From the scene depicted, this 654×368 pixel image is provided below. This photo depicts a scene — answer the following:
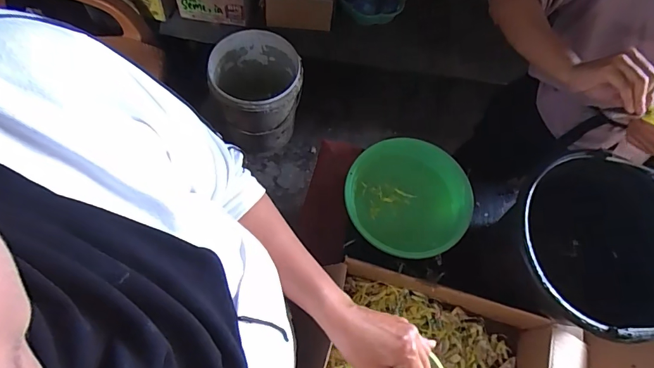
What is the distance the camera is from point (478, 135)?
1.035 metres

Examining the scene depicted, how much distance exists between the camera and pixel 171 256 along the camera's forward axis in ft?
0.823

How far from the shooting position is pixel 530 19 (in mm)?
652

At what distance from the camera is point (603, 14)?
671 mm

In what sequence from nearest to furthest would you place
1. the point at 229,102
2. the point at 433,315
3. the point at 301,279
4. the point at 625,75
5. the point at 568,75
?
the point at 301,279
the point at 625,75
the point at 568,75
the point at 433,315
the point at 229,102

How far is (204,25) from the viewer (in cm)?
141.4

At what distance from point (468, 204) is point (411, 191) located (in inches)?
4.22

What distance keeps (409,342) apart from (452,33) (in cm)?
128.1

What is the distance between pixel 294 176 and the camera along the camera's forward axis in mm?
1585

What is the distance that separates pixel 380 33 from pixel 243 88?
0.542 m

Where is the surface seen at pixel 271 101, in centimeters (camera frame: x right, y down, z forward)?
(-17.2, -25.9, 127.6)

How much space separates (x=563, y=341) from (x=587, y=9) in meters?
0.535

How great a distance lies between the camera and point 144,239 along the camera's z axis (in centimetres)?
23.7

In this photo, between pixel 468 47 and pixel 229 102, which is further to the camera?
pixel 468 47

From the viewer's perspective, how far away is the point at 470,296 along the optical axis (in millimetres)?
665

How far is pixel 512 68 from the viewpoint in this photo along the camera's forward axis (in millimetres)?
1402

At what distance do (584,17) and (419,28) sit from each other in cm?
83.4

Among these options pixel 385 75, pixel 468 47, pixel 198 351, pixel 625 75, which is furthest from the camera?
pixel 385 75

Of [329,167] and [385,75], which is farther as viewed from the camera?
[385,75]

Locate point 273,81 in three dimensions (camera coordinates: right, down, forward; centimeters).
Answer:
(-19.8, -37.6, 150.1)

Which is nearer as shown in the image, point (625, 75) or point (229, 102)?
point (625, 75)

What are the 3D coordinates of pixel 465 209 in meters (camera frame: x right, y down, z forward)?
(0.260, 0.048, 0.776)

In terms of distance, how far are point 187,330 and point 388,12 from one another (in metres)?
1.409
